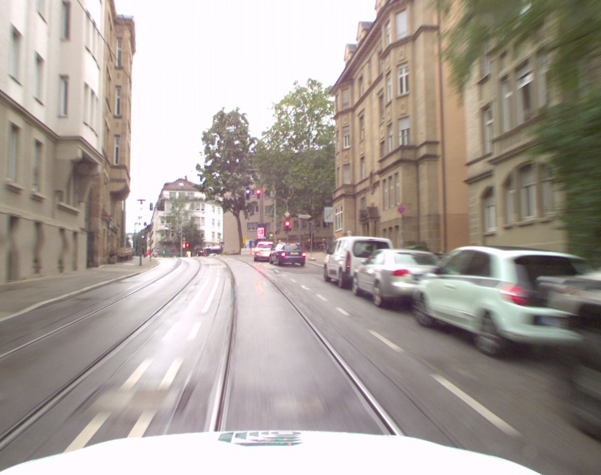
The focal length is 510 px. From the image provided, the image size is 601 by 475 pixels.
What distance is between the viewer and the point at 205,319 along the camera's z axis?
31.5 ft

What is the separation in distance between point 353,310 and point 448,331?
2.70m

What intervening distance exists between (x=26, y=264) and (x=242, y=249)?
58245 millimetres

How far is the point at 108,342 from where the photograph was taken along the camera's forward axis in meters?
7.41

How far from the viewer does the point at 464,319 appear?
8.18 m

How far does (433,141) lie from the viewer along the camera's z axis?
96.7 feet

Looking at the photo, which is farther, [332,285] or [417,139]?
[417,139]

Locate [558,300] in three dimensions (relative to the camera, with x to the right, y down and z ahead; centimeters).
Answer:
(233, 57, 490)

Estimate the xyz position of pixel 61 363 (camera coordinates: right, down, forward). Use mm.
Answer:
(-3033, 1569, 6121)

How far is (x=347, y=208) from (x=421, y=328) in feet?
114

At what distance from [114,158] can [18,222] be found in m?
18.7

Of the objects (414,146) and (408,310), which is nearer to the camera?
(408,310)

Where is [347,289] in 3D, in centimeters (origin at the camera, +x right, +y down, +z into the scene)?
(142, 165, 1661)

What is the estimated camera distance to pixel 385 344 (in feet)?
24.9

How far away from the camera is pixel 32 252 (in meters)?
18.1

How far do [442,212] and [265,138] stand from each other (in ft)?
145

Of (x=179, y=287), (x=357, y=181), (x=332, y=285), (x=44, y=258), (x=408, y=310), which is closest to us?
(x=408, y=310)

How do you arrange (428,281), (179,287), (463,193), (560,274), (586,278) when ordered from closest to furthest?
(586,278) < (560,274) < (428,281) < (179,287) < (463,193)

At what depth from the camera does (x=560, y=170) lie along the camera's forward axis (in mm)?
9812

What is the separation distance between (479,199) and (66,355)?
20.5 metres

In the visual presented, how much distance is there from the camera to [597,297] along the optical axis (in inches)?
172

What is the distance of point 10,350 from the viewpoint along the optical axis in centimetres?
684

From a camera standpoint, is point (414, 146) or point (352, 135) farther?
point (352, 135)
